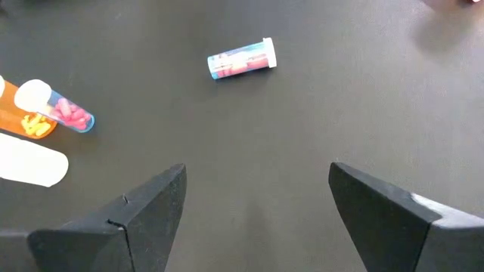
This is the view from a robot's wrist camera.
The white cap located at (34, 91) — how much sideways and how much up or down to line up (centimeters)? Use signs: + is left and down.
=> (18.0, -1.9)
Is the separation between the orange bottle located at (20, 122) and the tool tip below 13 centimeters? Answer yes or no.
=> no
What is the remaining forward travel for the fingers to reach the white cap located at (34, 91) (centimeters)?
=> 10.4
